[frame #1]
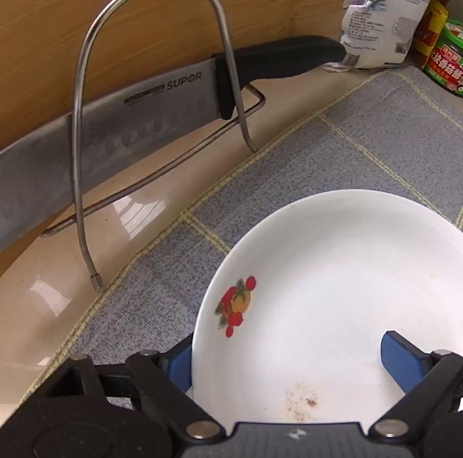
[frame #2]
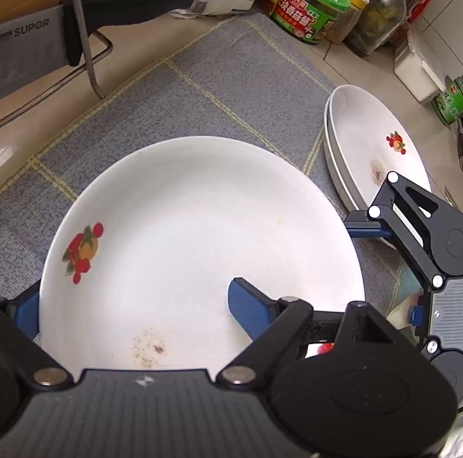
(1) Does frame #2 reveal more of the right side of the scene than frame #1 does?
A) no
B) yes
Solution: B)
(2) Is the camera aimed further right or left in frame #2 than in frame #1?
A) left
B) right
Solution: B)
